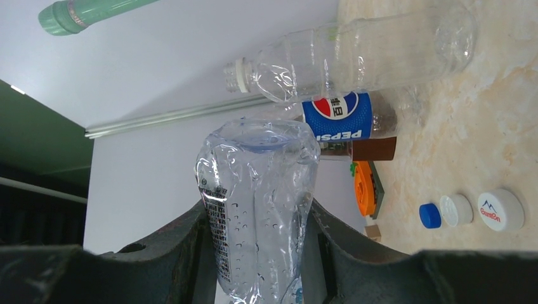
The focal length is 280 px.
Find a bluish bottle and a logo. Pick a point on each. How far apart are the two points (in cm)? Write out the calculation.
Bluish bottle: at (260, 183), depth ≈ 9.7 cm
Logo: at (490, 211), depth ≈ 21.1 cm
Gap in the image plane ≈ 17.9 cm
Depth gap = 21.1 − 9.7 = 11.4 cm
Total distance = √(gap in the image plane² + depth gap²) = √(17.9² + 11.4²) = 21.2 cm
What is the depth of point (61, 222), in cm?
208.7
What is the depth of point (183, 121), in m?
1.01
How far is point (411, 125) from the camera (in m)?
0.35
